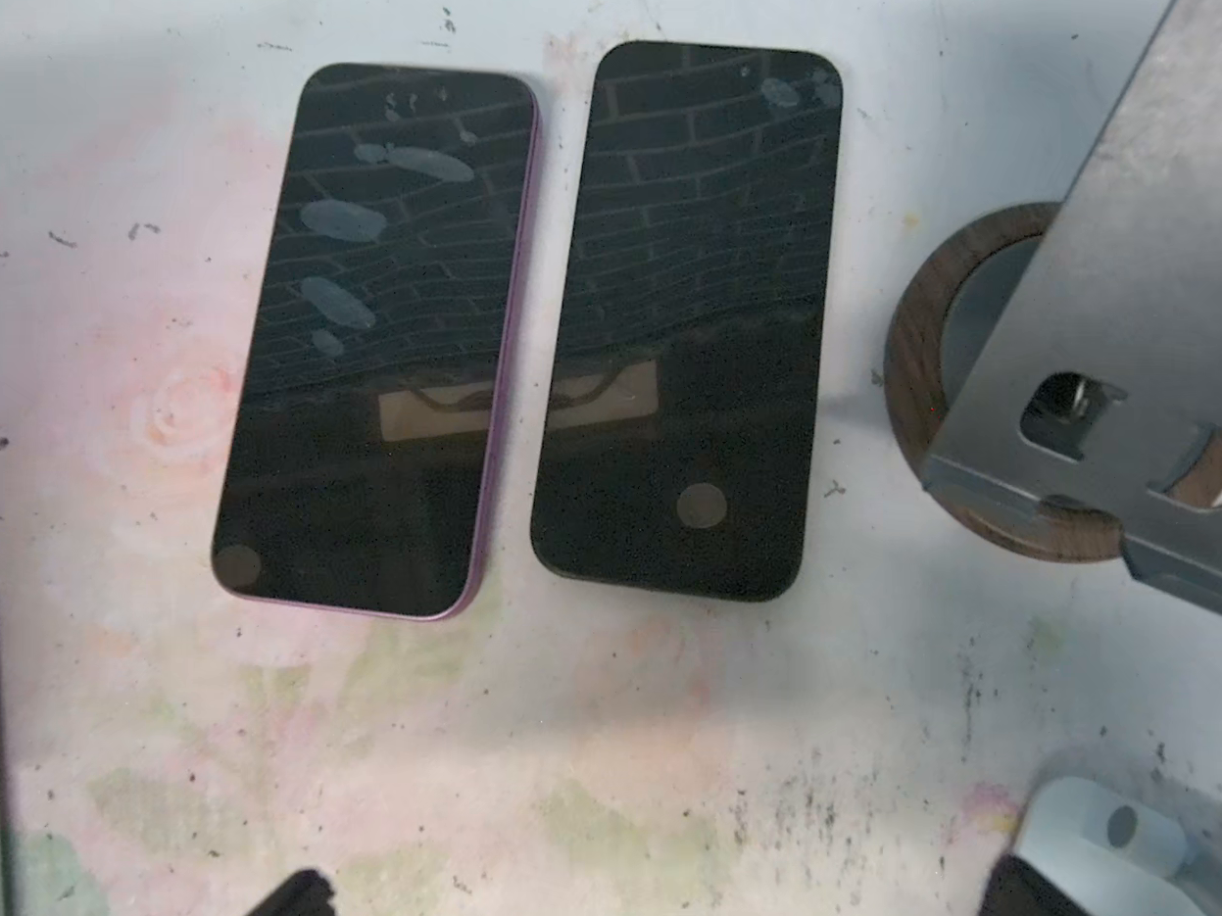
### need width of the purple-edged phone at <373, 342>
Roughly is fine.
0.07 m

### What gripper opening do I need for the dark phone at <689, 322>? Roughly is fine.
0.07 m

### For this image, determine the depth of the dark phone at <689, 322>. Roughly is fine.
0.18 m

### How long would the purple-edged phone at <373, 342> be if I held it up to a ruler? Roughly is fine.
0.15 m

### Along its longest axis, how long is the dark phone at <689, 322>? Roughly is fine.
0.15 m

